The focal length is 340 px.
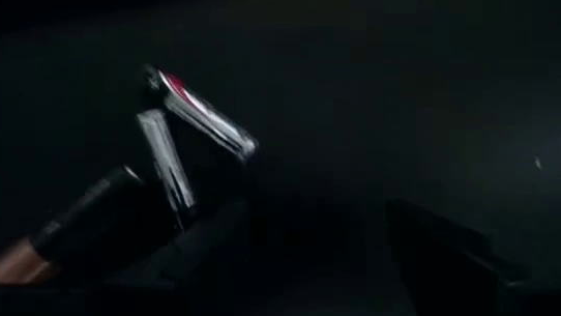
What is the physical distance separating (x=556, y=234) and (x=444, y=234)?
0.316 feet

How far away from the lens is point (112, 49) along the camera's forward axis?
11.4 centimetres

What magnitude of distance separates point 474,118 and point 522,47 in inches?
1.58

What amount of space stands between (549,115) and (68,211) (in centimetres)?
18.4

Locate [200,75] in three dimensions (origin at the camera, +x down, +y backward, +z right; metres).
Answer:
(-0.029, -0.118, -0.028)

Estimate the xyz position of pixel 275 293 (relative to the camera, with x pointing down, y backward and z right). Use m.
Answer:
(0.047, -0.116, -0.002)

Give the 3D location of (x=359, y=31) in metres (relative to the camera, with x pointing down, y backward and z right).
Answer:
(-0.049, -0.128, 0.031)

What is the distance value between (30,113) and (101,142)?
0.96 inches

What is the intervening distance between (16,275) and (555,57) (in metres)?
0.212

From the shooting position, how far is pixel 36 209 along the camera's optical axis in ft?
0.350

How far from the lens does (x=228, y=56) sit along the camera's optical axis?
120 millimetres

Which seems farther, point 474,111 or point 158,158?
point 474,111

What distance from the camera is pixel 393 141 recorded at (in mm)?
127

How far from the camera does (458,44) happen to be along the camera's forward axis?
0.439 ft

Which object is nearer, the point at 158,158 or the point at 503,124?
the point at 158,158

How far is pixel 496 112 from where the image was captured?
0.134 m

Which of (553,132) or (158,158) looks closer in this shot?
(158,158)

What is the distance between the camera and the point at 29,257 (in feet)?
0.315

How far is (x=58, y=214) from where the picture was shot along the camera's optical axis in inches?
4.13

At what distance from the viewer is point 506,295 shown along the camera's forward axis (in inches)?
2.18

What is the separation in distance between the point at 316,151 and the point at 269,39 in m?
0.044
